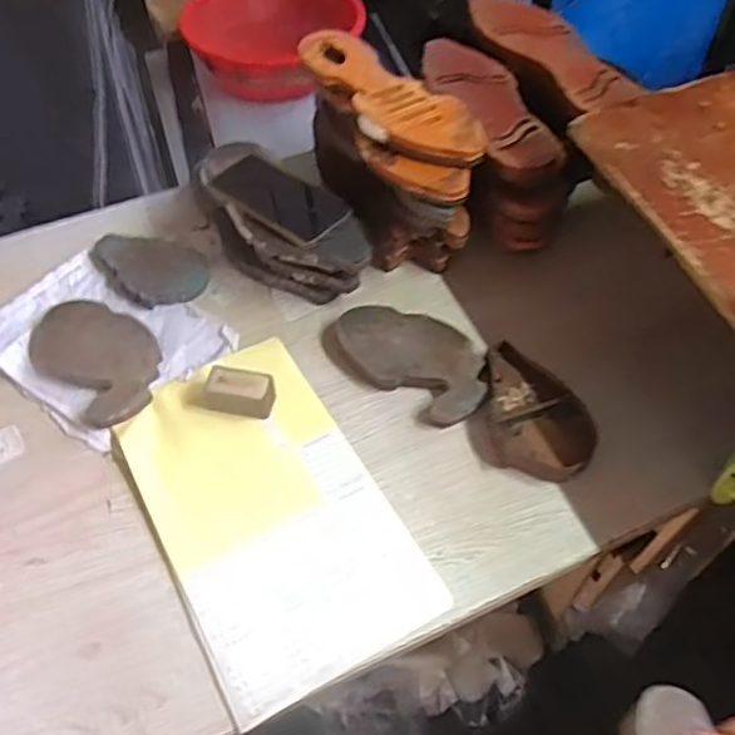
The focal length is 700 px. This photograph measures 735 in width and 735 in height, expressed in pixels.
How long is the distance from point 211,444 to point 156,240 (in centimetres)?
29.9

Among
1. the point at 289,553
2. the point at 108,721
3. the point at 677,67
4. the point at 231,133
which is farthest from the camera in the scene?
the point at 677,67

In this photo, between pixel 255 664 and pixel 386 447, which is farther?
pixel 386 447

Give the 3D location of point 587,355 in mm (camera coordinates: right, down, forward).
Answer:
(274, -15, 867)

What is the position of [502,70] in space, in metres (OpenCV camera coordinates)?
(0.171, -0.377, 0.885)

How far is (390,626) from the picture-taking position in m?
0.603

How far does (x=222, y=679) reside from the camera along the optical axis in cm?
57.8

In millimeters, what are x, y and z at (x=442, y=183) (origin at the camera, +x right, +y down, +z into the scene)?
(81, -198, 752)

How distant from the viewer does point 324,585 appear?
62.8 centimetres

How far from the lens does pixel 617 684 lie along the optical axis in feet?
4.219

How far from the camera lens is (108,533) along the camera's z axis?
0.664 metres

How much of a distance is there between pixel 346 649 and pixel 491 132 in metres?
0.635

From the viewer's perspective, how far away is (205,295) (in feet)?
2.770

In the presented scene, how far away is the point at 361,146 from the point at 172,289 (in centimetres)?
27.7

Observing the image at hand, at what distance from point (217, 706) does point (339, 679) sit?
10.1 centimetres

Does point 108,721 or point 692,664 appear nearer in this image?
point 108,721

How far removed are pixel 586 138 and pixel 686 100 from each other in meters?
0.129

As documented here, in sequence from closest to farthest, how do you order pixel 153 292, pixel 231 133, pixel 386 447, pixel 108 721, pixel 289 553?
pixel 108 721, pixel 289 553, pixel 386 447, pixel 153 292, pixel 231 133

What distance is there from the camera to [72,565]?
64.9cm

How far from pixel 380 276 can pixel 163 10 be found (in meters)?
1.322

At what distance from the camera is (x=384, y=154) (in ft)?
2.534

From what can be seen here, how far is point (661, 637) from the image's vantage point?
49.70 inches

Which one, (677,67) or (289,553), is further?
(677,67)
